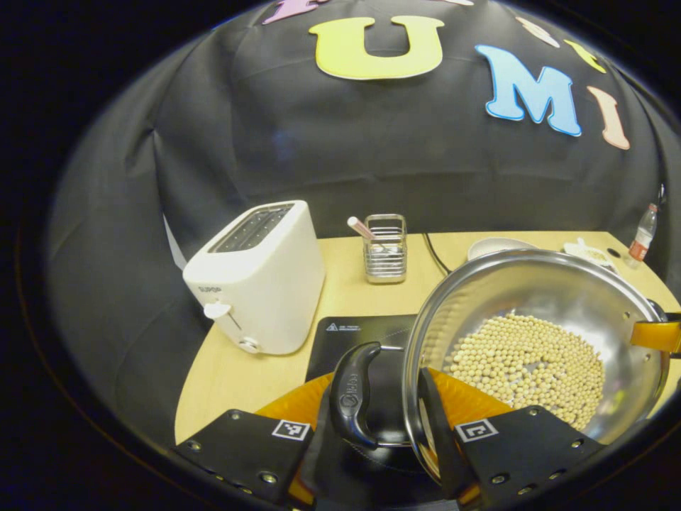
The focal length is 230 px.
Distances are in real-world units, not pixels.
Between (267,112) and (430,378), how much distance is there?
63.9cm

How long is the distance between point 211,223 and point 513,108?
0.943 m

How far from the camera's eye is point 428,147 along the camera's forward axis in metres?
0.472

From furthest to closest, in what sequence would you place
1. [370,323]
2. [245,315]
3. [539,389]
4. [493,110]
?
[493,110] > [370,323] > [245,315] > [539,389]

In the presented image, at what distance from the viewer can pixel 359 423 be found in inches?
3.24

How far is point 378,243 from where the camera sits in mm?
401

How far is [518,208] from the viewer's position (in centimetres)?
50.7

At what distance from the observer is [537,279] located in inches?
7.43

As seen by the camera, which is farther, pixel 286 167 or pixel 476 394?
pixel 286 167

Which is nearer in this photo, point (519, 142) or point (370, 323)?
point (370, 323)

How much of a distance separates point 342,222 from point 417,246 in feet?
0.708

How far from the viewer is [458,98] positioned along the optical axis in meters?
0.376

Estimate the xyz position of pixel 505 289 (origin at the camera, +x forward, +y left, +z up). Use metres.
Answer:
(0.203, -0.183, -0.044)

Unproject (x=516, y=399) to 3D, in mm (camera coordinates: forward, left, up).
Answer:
(121, -153, -157)

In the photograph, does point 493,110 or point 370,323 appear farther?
point 493,110

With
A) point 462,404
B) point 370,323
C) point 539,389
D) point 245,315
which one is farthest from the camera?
point 370,323

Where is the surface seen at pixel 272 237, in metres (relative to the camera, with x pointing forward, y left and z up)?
(0.281, 0.087, 0.026)

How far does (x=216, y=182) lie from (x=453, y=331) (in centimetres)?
67.3

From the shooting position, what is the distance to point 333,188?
1.838 feet

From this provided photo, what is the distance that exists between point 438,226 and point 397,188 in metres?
0.172

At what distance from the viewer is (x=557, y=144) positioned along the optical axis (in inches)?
13.86

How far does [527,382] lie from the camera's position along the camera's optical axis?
131 millimetres

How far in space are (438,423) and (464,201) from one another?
614 mm
